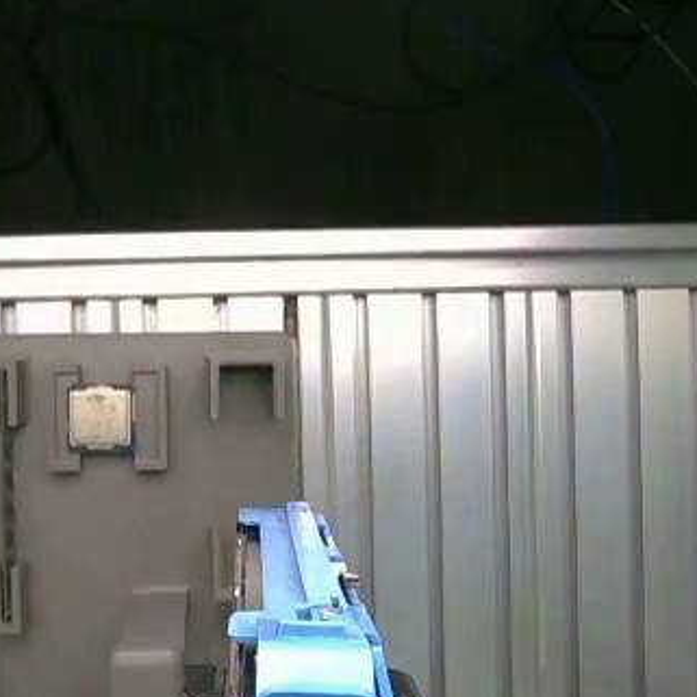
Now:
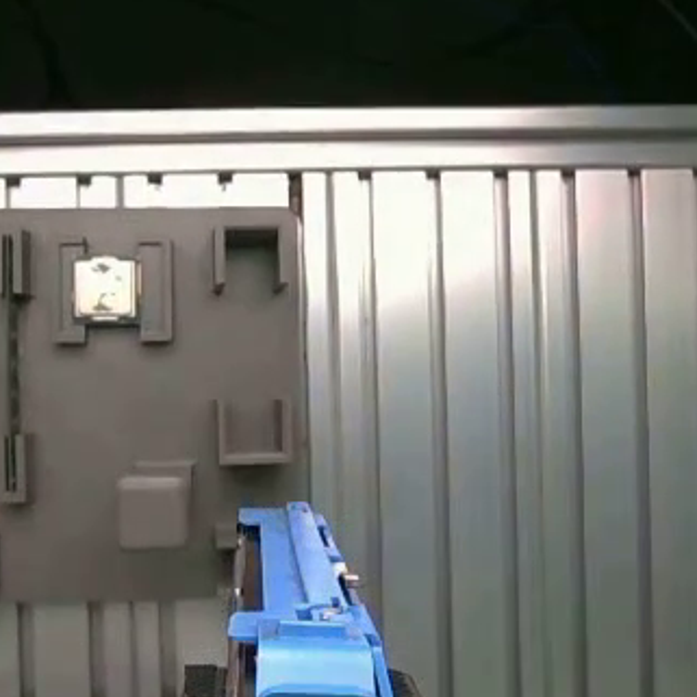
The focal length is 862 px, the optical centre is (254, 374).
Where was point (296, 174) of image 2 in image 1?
[291, 297]
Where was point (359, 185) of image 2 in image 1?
[354, 307]
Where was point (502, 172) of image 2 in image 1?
[498, 293]
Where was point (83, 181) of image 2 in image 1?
[78, 304]
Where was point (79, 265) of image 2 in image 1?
[74, 395]
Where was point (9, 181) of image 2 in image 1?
[4, 305]
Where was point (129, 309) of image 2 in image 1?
[124, 438]
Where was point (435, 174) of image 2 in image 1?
[431, 296]
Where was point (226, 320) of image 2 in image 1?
[221, 448]
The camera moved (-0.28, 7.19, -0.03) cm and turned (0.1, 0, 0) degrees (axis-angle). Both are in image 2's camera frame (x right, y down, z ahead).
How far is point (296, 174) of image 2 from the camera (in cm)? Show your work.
In image 1: (291, 297)
Lens distortion: small
Corrected for the turn = (291, 297) rotated by (-0.1, 0, 0) degrees = (291, 299)
Parallax in y = 299 - 174 = 125 px
Pixels from centre = 299 - 374 = -75 px
Depth = (focal length × move down - pixels from centre × move ahead) / parallax = (862 × 7.19 - (-75) × (-0.03)) / 125 = (6197.78 - 2.25) / 125 = 6195.53 / 125 = 49.6 cm
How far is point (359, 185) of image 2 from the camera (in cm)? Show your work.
In image 1: (354, 307)
Lens distortion: small
Corrected for the turn = (354, 307) rotated by (-0.1, 0, 0) degrees = (354, 309)
Parallax in y = 309 - 185 = 124 px
Pixels from centre = 309 - 374 = -65 px
Depth = (focal length × move down - pixels from centre × move ahead) / parallax = (862 × 7.19 - (-65) × (-0.03)) / 124 = (6197.78 - 1.95) / 124 = 6195.83 / 124 = 50.0 cm
